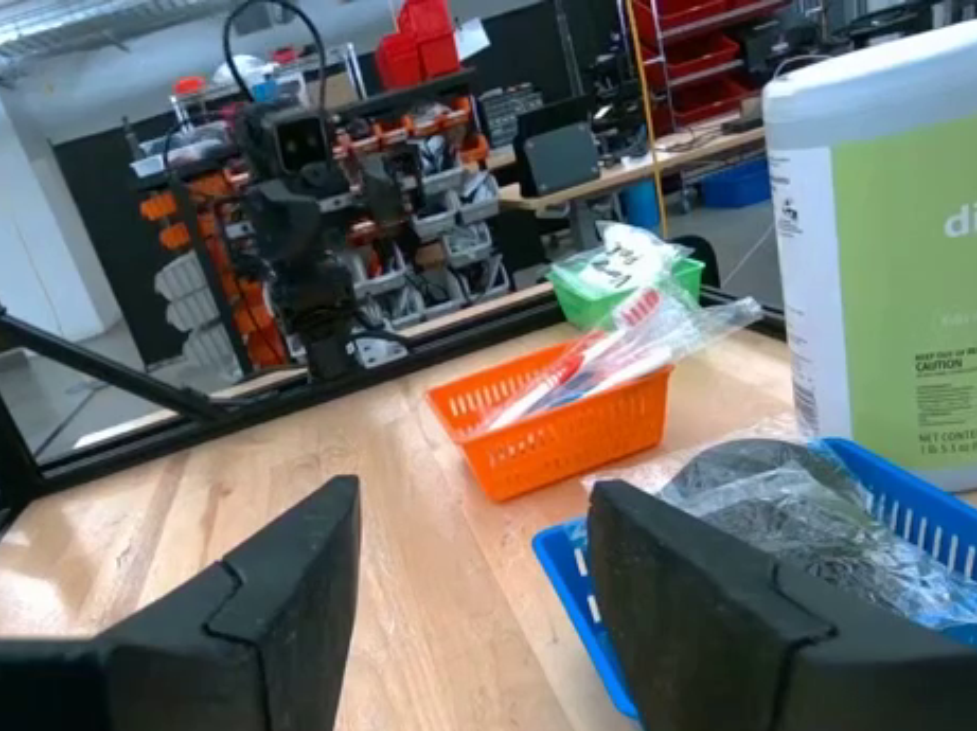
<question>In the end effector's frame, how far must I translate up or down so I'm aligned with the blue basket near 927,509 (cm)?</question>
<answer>8.2 cm down</answer>
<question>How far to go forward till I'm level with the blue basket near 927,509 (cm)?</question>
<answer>13.6 cm</answer>
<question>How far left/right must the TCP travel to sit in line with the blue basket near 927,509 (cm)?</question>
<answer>19.3 cm right</answer>
